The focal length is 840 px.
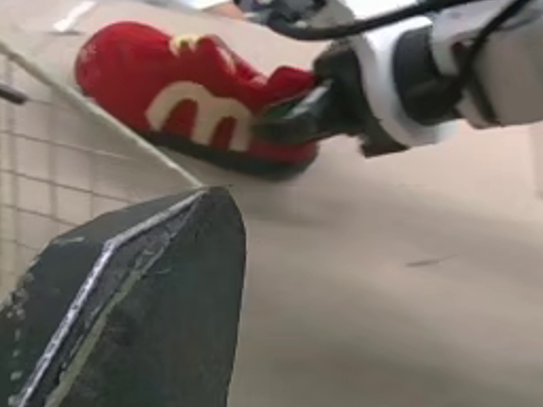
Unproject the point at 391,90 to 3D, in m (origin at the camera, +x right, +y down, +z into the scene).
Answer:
(0.053, -0.050, 0.363)

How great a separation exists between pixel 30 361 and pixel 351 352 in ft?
0.951

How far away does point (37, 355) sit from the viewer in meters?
0.067

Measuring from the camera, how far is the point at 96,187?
0.437m

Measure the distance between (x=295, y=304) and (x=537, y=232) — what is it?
0.151 meters

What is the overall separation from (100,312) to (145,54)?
1.372 ft

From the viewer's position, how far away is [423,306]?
0.377m

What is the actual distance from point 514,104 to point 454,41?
3.7 cm

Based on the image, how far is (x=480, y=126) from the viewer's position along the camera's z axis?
0.363 meters

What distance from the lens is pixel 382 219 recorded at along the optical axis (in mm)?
440

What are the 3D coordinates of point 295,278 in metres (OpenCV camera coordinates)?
(0.012, 0.034, 0.388)

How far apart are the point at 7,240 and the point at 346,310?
0.487 ft

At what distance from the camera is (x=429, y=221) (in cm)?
44.1

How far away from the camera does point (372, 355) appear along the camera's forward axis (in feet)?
1.138

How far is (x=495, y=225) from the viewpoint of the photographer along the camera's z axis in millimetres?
444

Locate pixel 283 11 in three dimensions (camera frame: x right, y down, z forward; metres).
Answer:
(0.006, -0.087, 0.380)

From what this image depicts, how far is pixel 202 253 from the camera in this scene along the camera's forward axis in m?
0.089
